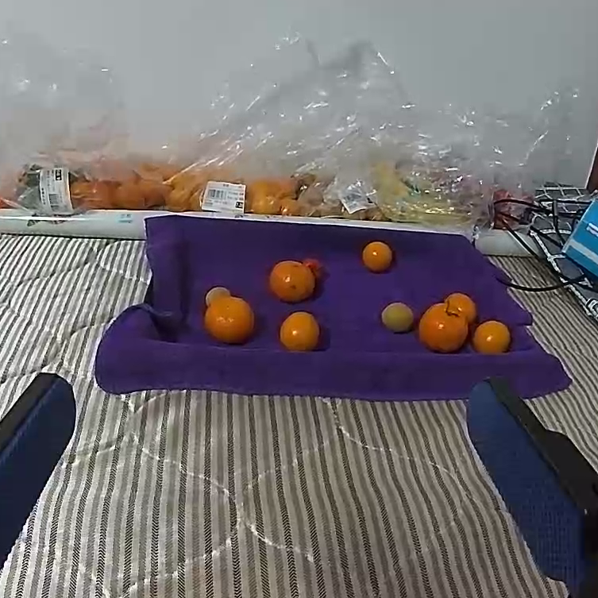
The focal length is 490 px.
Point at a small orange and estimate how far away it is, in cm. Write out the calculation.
Location: (229, 318)
Edge pixels: (205, 313), (254, 325)
Apparent span = √((254 - 205)² + (325 - 313)²) = 50 px
Actual span ≈ 4.1 cm
Distance = focal length · actual span / apparent span = 490 · 4.1 / 50 = 40.2 cm
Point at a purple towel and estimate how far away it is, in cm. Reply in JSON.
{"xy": [158, 343], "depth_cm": 35.1}
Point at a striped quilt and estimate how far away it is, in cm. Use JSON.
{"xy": [215, 555], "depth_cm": 24.4}
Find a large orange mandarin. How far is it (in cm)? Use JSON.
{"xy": [440, 329], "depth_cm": 39.4}
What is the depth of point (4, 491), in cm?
7.1
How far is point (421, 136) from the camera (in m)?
0.596
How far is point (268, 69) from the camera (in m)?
0.570
